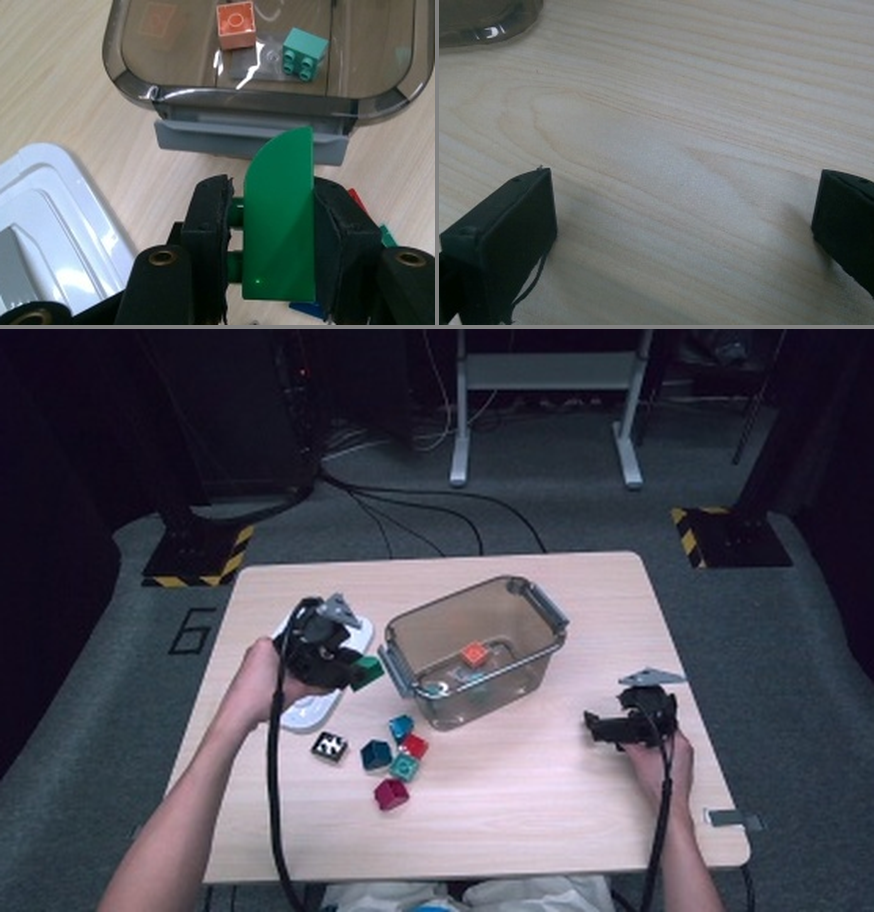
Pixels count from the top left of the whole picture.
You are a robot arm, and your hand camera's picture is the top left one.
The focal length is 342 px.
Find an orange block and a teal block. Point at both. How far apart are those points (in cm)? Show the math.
Orange block: pixel (236, 24), depth: about 30.2 cm
Teal block: pixel (303, 51), depth: about 27.0 cm
Gap in the image plane: about 6.5 cm
Depth gap = 30.2 - 27.0 = 3.2 cm
Distance = sqrt(gap in the image plane^2 + depth gap^2) = sqrt(6.5^2 + 3.2^2) = 7.2 cm
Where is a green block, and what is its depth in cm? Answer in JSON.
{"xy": [280, 219], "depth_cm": 9.4}
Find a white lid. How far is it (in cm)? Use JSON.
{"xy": [54, 235], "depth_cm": 28.0}
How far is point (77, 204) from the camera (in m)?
0.286
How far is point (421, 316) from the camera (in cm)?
5.4
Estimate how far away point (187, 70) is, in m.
0.302
